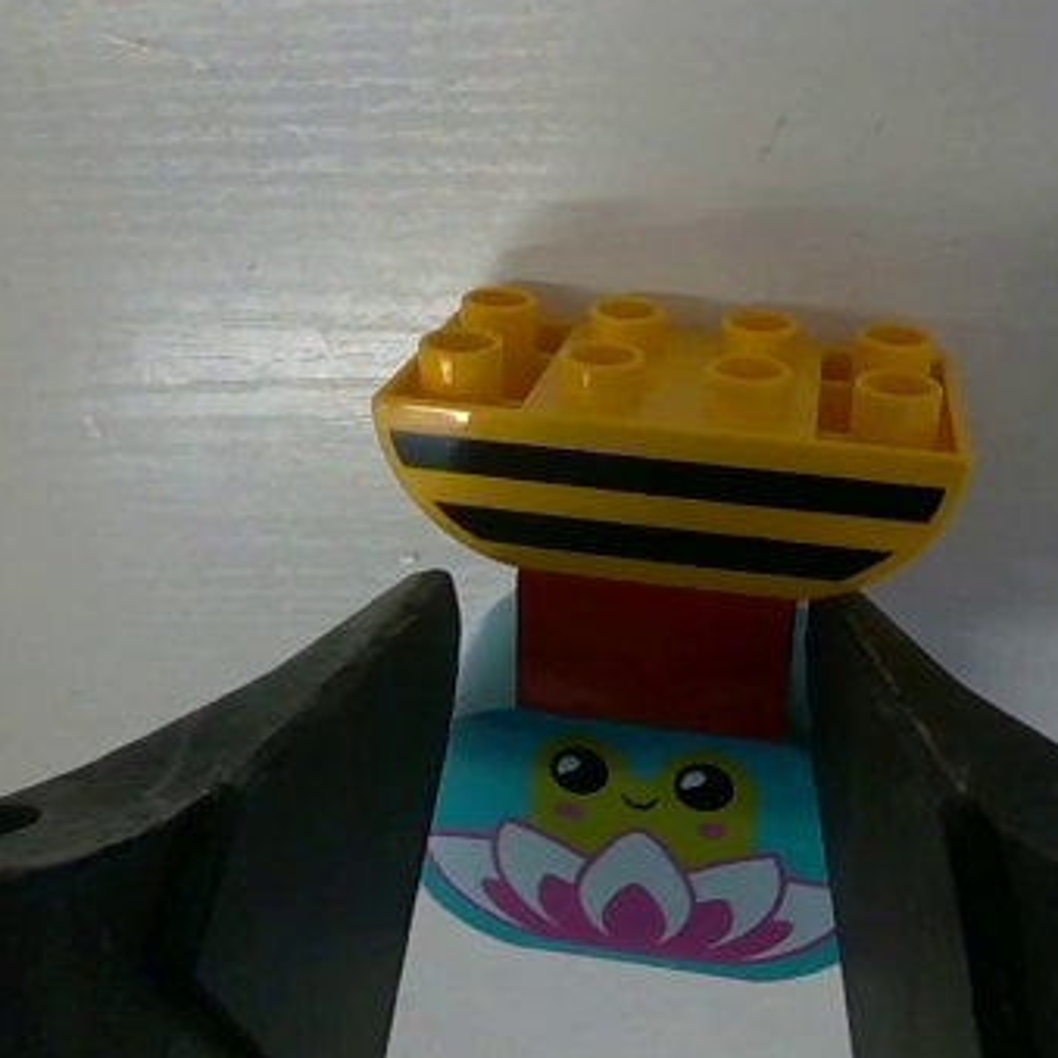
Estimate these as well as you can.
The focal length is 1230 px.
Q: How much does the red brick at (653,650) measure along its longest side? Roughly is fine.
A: 31 millimetres
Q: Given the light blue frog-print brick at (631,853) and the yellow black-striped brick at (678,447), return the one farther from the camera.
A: the light blue frog-print brick
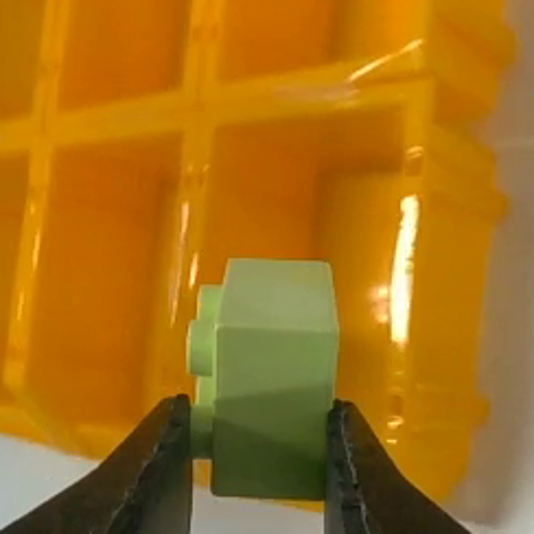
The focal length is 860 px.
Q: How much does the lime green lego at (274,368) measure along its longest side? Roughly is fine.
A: 43 millimetres
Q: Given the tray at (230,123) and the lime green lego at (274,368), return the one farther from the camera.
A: the tray
